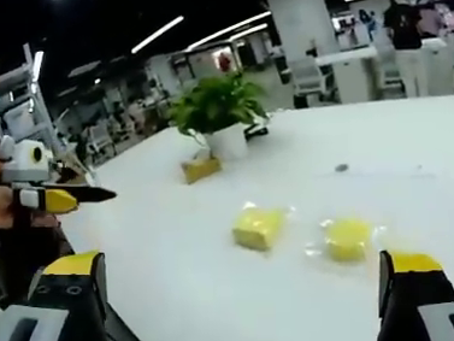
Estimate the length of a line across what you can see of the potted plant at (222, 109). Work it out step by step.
Physical span ~ 25.3 cm
Edge pixels: (204, 135), (244, 79)
Apparent span = sqrt((244 - 204)**2 + (135 - 79)**2) = 69 px
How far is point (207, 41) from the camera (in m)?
5.648
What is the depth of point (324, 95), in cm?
345.4
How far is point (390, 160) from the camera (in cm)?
58.5
